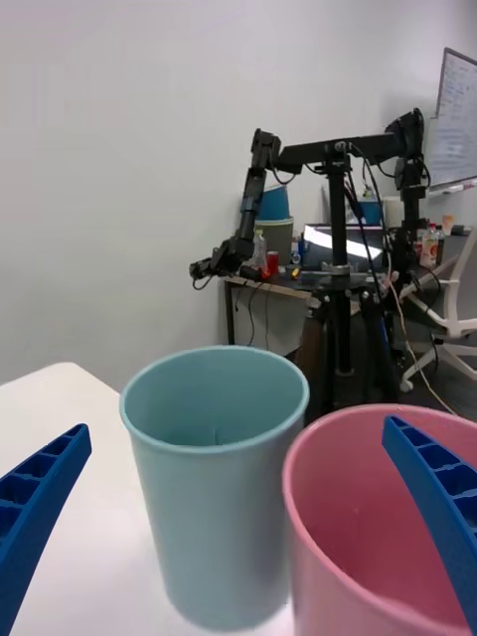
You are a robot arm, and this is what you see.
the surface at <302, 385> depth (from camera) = 0.34 m
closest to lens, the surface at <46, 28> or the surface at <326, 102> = the surface at <46, 28>
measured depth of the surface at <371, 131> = 2.59 m
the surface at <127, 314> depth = 1.58 m
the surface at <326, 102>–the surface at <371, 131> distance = 0.57 m
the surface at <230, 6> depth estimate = 1.59 m
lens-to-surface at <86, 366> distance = 1.50 m
